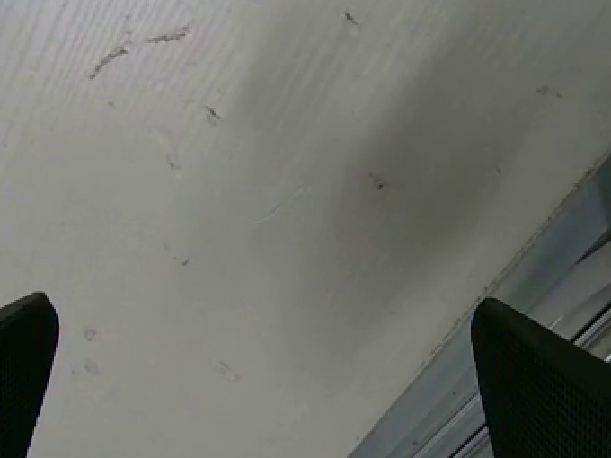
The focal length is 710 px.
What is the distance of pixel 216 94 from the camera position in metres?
0.213

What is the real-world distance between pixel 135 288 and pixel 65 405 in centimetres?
6.5

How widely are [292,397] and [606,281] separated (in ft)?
0.374

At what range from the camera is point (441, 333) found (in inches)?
9.22

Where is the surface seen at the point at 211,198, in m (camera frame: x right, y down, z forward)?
(-0.031, -0.010, 0.228)

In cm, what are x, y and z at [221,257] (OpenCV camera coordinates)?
(-2.8, 1.0, 23.6)

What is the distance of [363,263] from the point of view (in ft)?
0.749

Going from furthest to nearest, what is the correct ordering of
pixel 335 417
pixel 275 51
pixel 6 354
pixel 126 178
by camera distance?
pixel 335 417
pixel 126 178
pixel 275 51
pixel 6 354

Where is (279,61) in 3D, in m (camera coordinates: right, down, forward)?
(-0.008, -0.049, 0.206)

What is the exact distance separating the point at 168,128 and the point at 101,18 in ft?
0.124

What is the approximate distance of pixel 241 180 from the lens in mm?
223

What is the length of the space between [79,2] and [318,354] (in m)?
0.138

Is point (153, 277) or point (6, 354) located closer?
point (6, 354)

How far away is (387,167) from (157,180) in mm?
74

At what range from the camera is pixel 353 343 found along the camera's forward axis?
0.793ft

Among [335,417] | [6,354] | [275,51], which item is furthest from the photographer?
[335,417]

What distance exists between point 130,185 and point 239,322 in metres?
0.060

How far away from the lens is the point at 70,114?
223mm

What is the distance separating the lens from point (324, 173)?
0.716 feet

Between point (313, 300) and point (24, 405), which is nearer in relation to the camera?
point (24, 405)

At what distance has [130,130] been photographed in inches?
8.75

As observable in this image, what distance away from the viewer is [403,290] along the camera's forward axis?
9.06 inches
